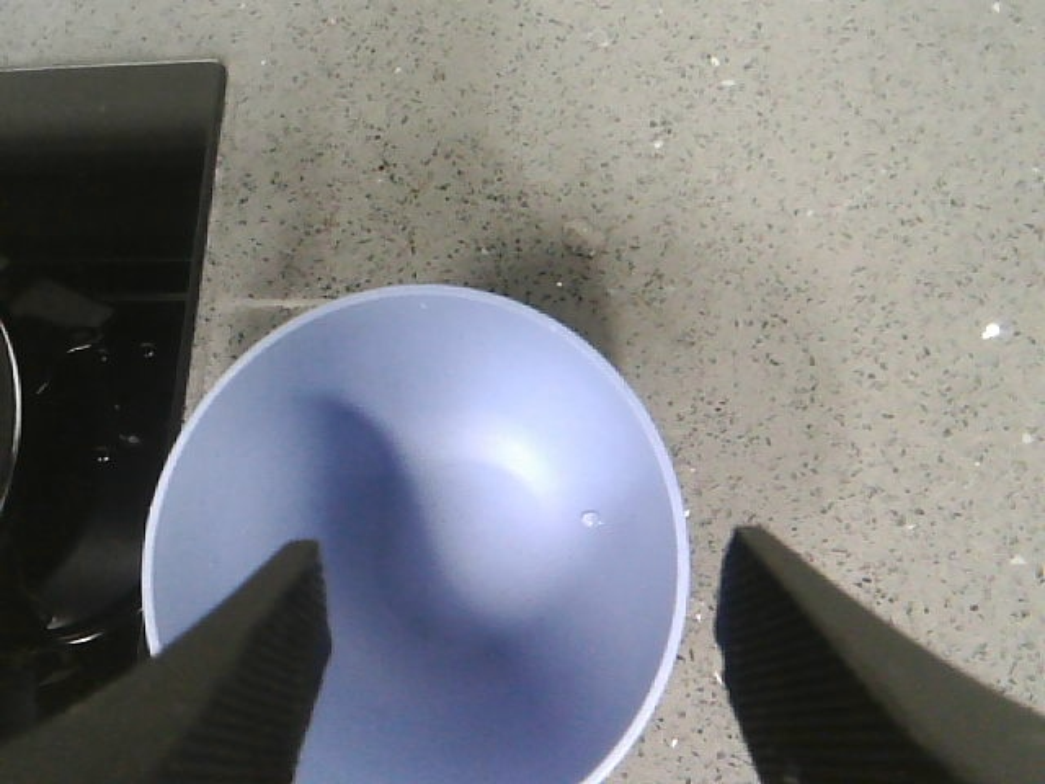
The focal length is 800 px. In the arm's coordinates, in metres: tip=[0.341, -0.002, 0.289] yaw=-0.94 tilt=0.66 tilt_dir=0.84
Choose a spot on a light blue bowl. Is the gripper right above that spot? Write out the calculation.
Light blue bowl: at (477, 474)
Going straight down, the gripper lands at: (600, 599)
Offset right in the picture ≈ -0.043 m
Offset up in the picture ≈ 0.043 m
Picture right, in the arm's axes = (cos(yaw), sin(yaw)) = (cos(-0.94), sin(-0.94)) = (0.590, -0.808)
Picture up, in the arm's axes = (-sin(yaw), cos(yaw)) = (0.808, 0.590)
Move = offset right * picture right + offset up * picture up = -0.043 * (0.590, -0.808) + 0.043 * (0.808, 0.590) = (0.009, 0.060) m
Target = tip + move = (0.341, -0.002) + (0.009, 0.060) = (0.350, 0.058) m
Distance to move = sqrt(0.009^2 + 0.060^2) = 0.061 m
Lined up (within 0.02 m)? 0.061 >= 0.02, so no
